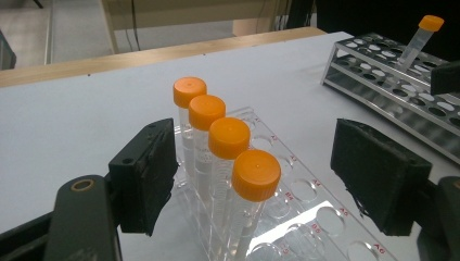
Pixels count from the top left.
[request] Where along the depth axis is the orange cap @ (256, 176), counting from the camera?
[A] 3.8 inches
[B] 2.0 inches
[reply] A
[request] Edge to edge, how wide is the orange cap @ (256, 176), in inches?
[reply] 0.7 inches.
